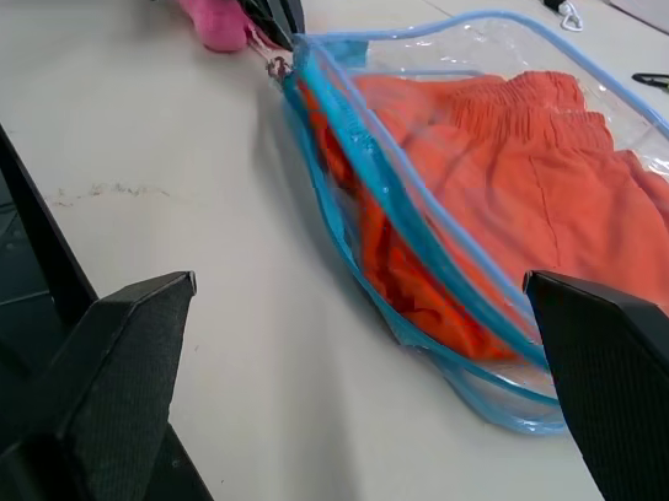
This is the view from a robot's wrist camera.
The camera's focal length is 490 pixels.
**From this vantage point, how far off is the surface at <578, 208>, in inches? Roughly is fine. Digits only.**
10

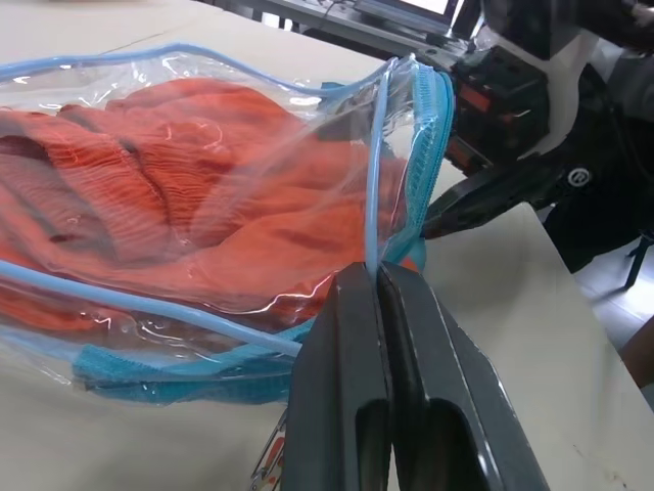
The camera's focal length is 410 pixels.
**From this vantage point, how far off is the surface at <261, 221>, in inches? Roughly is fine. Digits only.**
6

